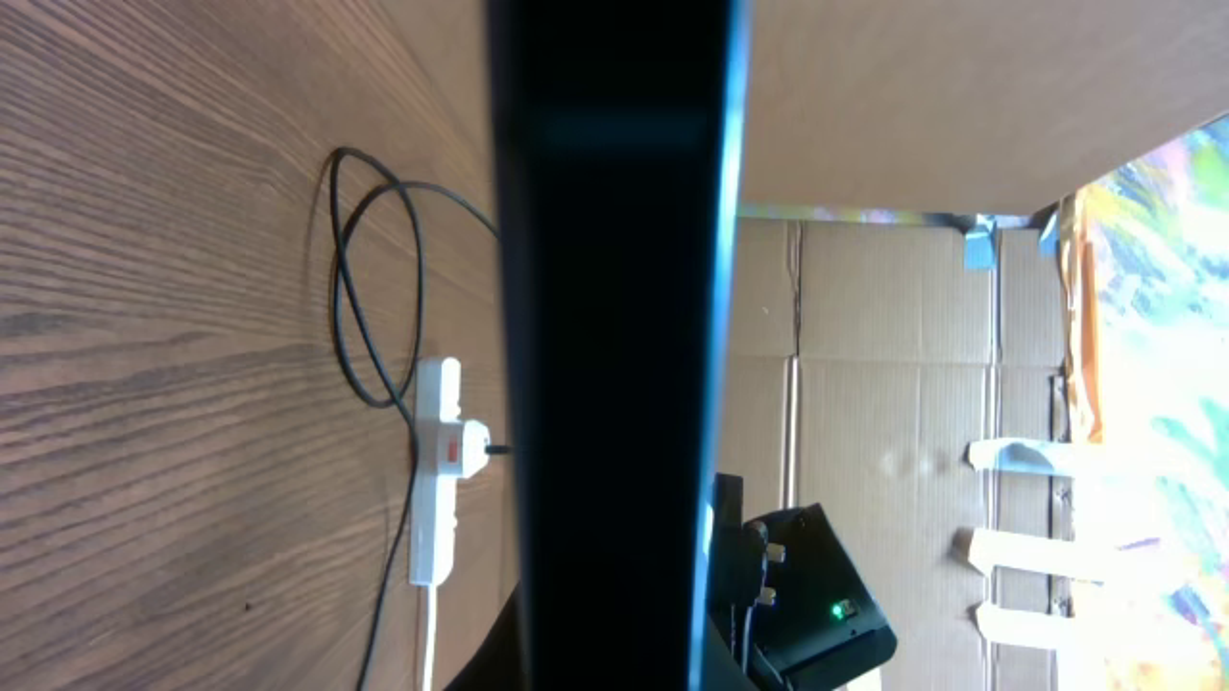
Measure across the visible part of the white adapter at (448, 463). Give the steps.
Physical size: about 20.5 cm
Edges: (442, 581), (455, 359)
Apparent size = sqrt((455 - 442)^2 + (581 - 359)^2) = 222 px
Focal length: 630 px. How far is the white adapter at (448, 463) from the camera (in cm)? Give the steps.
Distance = focal length * physical size / apparent size = 630 * 20.5 / 222 = 58.2 cm
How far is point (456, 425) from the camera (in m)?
0.550
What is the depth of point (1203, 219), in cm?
93.3
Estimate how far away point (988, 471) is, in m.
0.934
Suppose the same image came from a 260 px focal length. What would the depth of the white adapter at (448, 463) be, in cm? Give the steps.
Distance = focal length * physical size / apparent size = 260 * 20.5 / 222 = 24.0 cm
